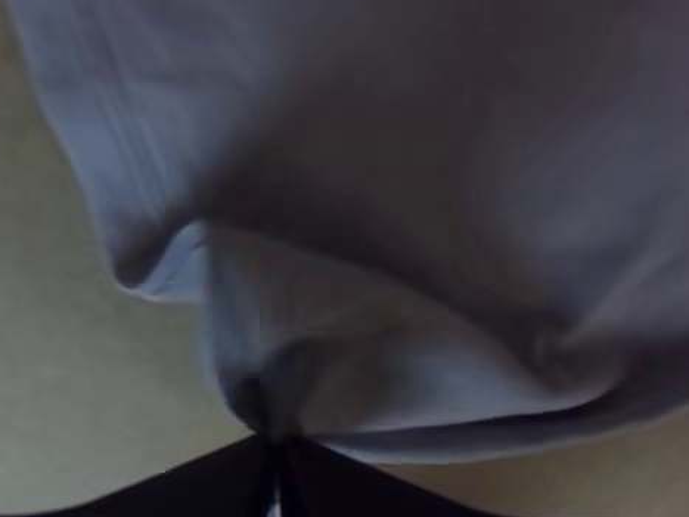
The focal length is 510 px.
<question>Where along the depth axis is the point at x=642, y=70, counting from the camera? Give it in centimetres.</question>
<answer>It's roughly 12.5 centimetres from the lens.</answer>
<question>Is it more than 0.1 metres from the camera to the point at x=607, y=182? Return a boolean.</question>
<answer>true</answer>
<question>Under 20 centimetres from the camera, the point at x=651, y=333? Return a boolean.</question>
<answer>true</answer>
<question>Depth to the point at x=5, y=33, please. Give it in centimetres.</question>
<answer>About 9.5 centimetres.</answer>
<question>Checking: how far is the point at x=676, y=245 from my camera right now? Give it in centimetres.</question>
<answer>Around 13.9 centimetres.</answer>
